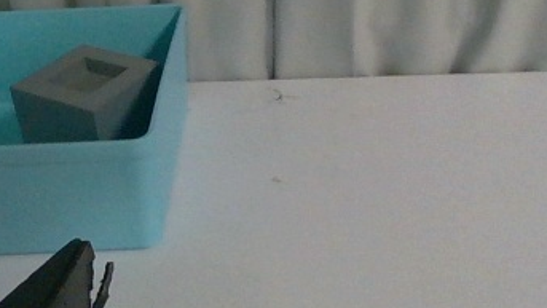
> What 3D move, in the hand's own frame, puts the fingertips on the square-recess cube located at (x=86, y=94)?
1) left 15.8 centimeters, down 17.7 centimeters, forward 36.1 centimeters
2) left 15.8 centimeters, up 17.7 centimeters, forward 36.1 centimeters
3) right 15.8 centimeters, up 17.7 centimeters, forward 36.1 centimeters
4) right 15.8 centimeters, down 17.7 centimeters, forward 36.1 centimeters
1
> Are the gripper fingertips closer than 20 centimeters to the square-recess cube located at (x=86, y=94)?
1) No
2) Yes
1
